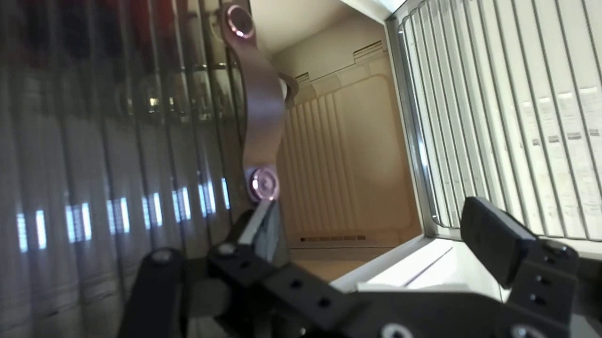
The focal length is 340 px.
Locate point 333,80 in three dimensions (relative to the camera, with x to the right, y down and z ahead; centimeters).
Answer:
(3.9, -10.3, 40.4)

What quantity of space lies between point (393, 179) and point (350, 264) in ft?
0.38

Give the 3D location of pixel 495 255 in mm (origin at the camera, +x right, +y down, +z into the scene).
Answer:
(76, 34, 135)

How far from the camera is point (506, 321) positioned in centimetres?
7.6

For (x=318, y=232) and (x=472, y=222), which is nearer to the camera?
(x=472, y=222)

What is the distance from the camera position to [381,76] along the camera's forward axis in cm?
35.9

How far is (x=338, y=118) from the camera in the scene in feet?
1.33

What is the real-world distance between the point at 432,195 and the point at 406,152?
55mm

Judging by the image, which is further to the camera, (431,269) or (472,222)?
(431,269)

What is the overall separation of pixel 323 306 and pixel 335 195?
1.113ft

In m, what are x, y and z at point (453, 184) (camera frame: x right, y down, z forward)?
(0.129, 0.013, 0.293)

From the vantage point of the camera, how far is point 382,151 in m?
0.37

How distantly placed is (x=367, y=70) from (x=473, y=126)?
14.3 centimetres

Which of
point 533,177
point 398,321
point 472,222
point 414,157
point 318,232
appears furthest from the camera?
point 318,232

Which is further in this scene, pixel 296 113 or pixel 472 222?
pixel 296 113

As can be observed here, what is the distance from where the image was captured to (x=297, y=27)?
0.39 metres

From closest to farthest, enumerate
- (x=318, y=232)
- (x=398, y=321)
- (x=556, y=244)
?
(x=398, y=321)
(x=556, y=244)
(x=318, y=232)

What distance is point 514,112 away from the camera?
0.24 m

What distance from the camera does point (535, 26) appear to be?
21.7 cm

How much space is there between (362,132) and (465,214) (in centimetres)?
23.6

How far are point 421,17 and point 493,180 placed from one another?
0.481ft

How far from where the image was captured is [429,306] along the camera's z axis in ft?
0.30

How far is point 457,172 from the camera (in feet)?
0.94
